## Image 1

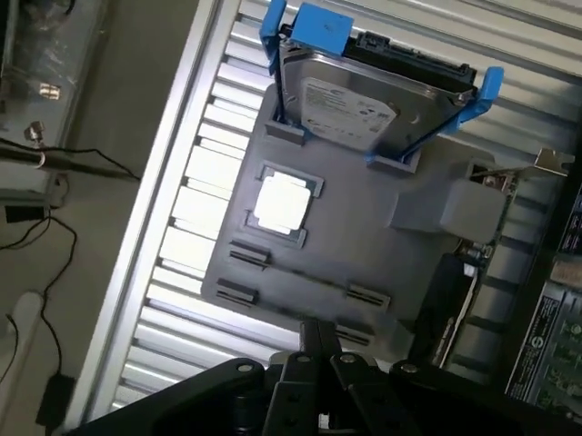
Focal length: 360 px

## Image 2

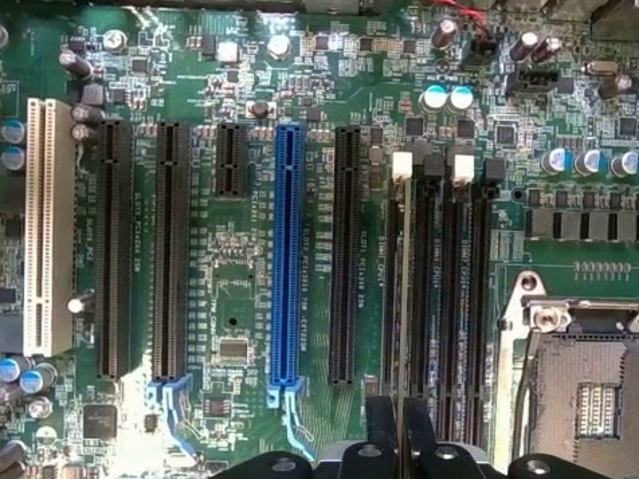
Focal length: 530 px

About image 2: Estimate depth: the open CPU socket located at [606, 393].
18.6 centimeters
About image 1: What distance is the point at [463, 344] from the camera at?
32.6 centimeters
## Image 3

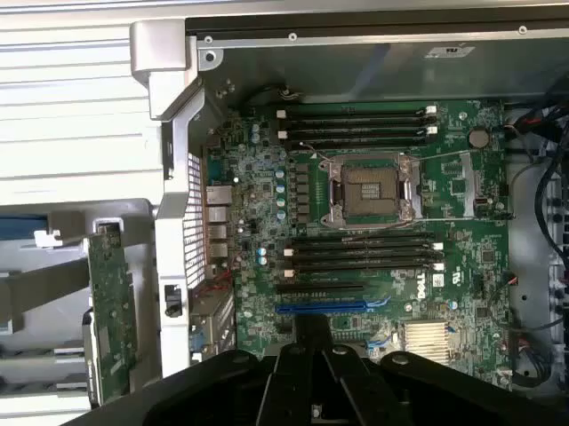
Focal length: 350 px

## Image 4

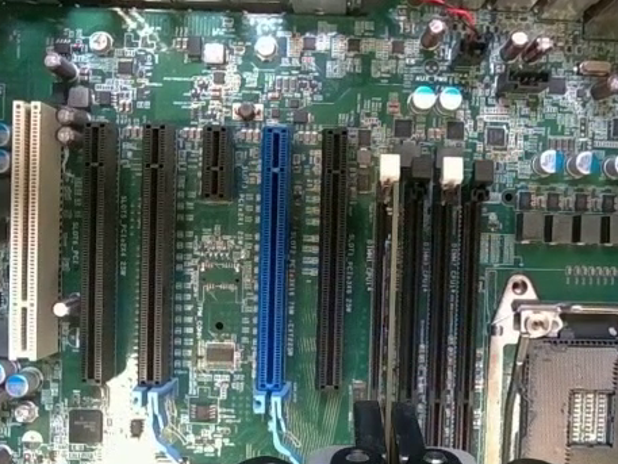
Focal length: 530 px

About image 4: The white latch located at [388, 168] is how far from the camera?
17.2 centimeters
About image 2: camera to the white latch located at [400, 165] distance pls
17.3 centimeters
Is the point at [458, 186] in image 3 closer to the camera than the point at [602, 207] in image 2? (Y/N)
N
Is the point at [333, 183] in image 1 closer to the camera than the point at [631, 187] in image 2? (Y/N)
N
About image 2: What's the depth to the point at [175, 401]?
18.3 centimeters
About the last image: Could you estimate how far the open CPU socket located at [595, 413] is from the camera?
18.2 centimeters
